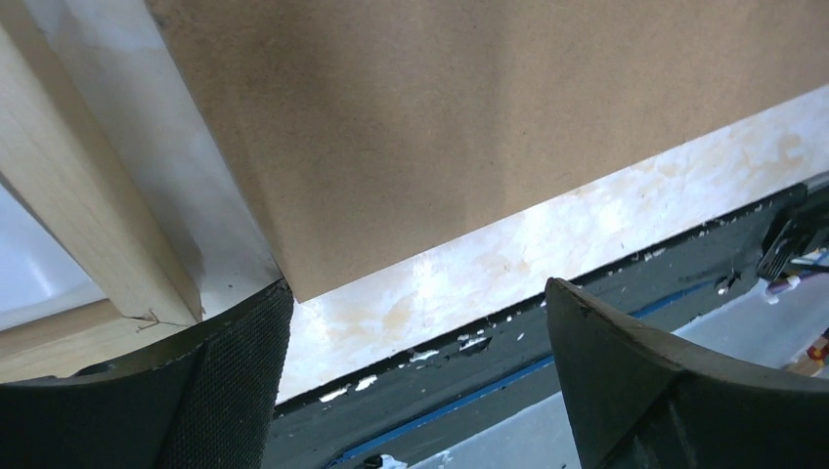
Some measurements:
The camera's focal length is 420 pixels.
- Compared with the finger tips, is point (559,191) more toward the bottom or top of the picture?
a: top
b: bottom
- a: top
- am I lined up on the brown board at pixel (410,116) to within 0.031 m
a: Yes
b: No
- b: No
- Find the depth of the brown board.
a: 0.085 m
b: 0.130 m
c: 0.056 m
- b: 0.130 m
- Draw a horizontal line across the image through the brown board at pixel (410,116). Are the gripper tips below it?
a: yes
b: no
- a: yes
